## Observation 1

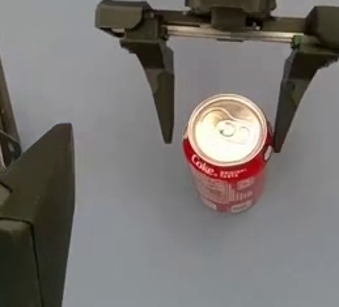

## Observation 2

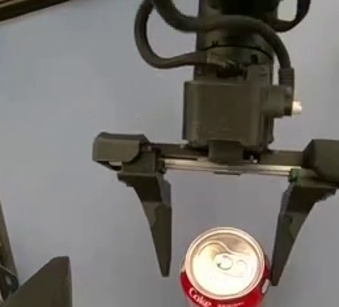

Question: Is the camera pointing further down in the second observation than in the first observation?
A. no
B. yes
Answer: A.

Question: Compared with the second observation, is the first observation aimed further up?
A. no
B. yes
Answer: A.

